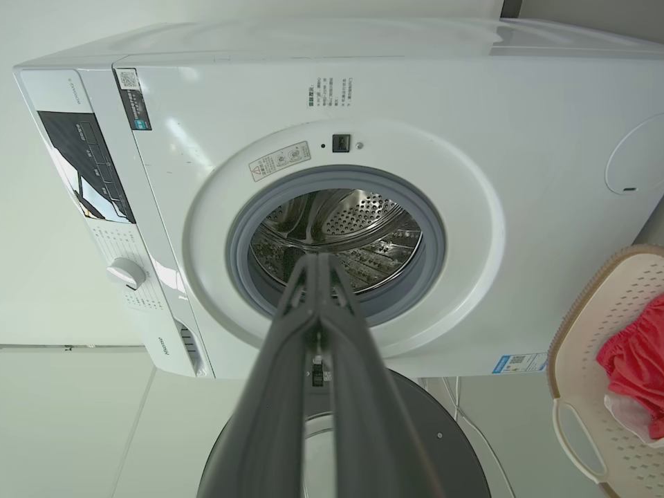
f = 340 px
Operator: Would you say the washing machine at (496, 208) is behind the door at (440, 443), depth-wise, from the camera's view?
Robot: Nope.
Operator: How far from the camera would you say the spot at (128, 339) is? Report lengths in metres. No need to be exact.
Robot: 1.53 m.
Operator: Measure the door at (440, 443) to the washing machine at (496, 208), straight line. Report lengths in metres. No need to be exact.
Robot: Best guess: 0.40 m.
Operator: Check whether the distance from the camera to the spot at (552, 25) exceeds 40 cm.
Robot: Yep.
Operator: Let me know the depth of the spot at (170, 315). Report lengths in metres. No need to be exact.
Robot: Its depth is about 0.59 m.
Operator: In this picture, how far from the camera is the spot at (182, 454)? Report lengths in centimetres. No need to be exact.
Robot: Looks like 120 cm.
